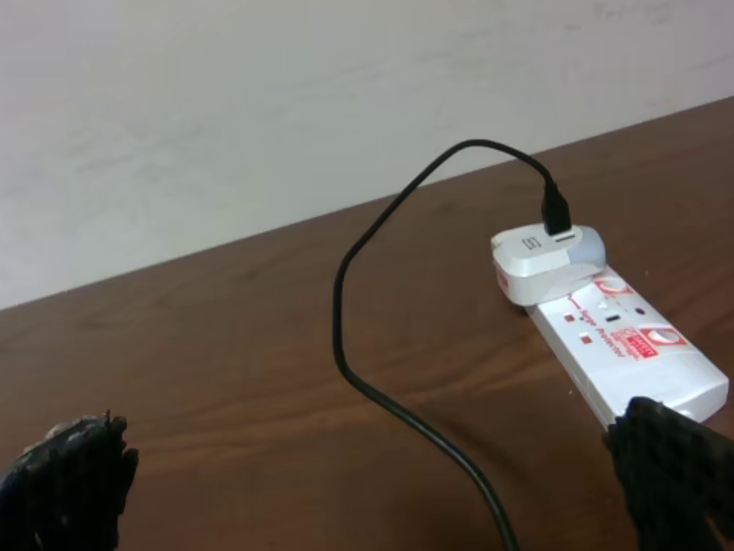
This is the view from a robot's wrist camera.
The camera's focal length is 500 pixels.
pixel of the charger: [340, 312]
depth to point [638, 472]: 9 centimeters
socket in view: Yes
